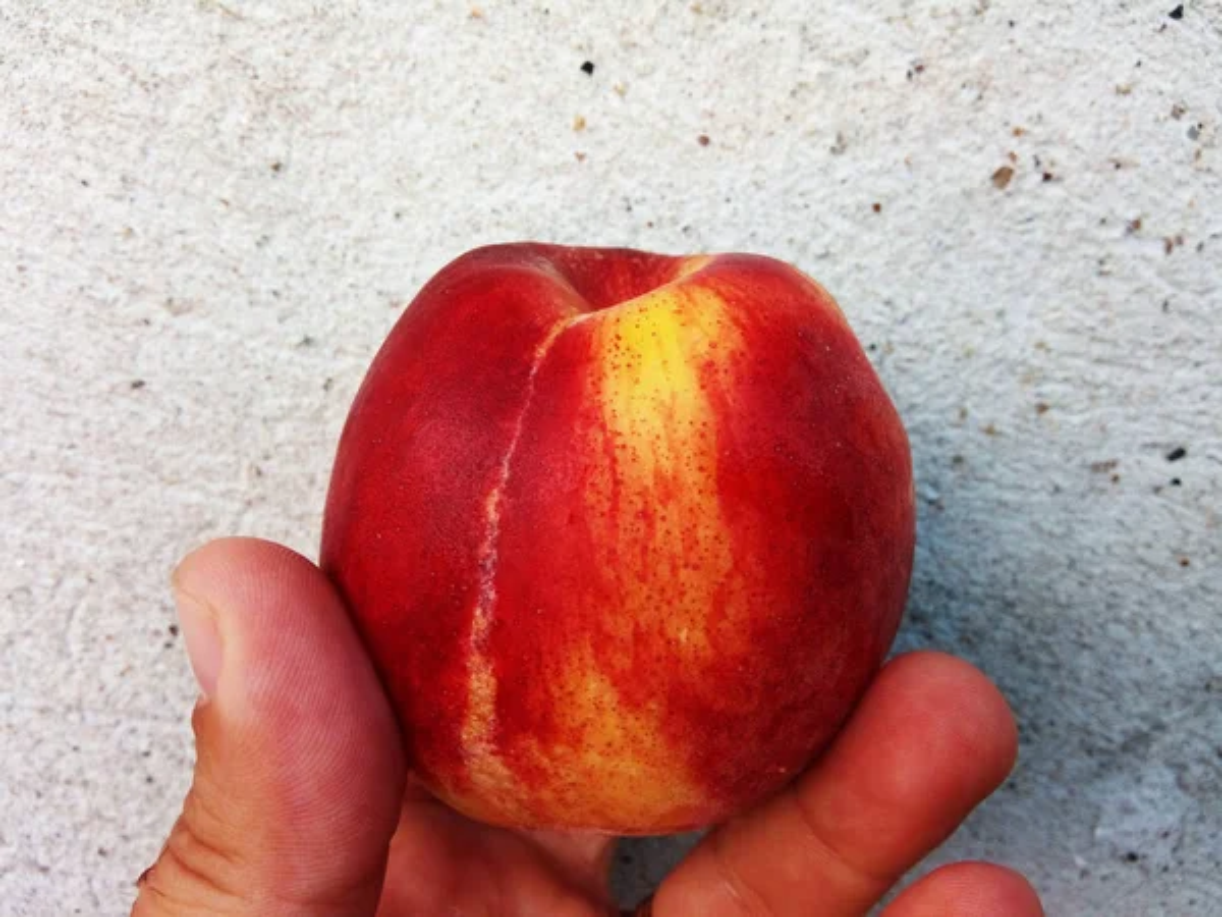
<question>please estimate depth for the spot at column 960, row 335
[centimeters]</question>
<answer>approximately 25.4 cm</answer>
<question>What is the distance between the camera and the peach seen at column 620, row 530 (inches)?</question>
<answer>approximately 7.1 in</answer>
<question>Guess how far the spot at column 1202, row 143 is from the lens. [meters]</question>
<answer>approximately 0.248 m</answer>
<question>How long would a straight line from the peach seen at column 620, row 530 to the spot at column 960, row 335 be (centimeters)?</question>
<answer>approximately 9.5 cm</answer>
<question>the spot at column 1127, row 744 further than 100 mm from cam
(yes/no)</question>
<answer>yes</answer>
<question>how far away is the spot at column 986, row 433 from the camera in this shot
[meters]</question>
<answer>approximately 0.252 m</answer>
